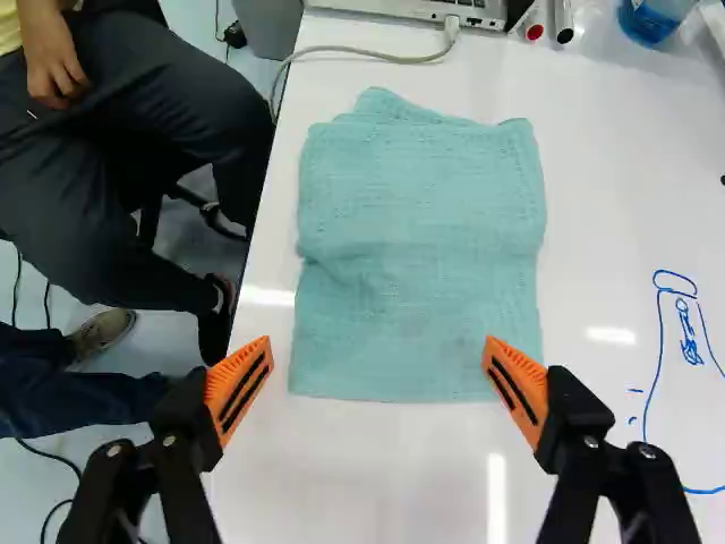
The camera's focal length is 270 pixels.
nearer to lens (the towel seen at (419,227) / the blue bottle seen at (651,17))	towel
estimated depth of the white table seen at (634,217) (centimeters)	23.9
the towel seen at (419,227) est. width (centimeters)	17.9
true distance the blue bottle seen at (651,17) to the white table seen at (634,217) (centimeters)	26.4
